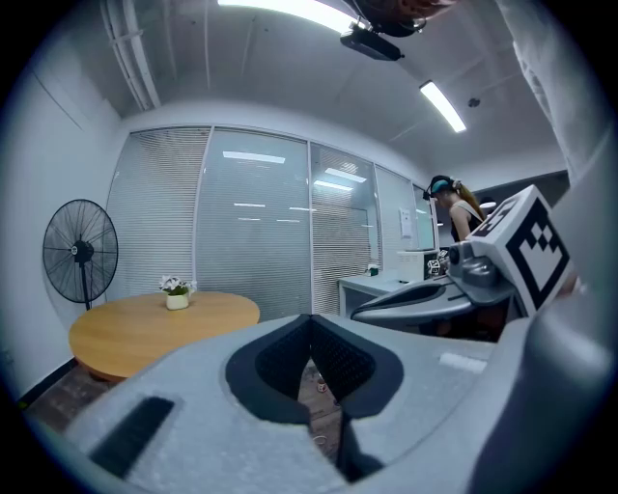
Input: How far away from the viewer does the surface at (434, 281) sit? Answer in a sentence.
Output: Judging by eye, the surface at (434, 281) is 0.13 m from the camera.
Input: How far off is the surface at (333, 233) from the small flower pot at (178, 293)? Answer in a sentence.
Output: The direct distance between the small flower pot at (178, 293) and the surface at (333, 233) works out to 1.48 m.
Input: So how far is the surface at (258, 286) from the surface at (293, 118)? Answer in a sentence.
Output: Measured in 3D, the distance from the surface at (258, 286) to the surface at (293, 118) is 2.03 m.
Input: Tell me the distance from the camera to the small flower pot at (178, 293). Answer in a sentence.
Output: The distance from the camera to the small flower pot at (178, 293) is 0.62 m.
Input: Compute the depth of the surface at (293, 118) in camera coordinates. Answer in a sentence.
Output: The distance from the camera to the surface at (293, 118) is 1.52 m.
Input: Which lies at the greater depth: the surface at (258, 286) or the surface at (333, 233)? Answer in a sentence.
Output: Between the surface at (258, 286) and the surface at (333, 233), the one lying at greater depth is the surface at (333, 233).
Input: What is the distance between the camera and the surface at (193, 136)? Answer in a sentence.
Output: The camera is separated from the surface at (193, 136) by 1.06 m.
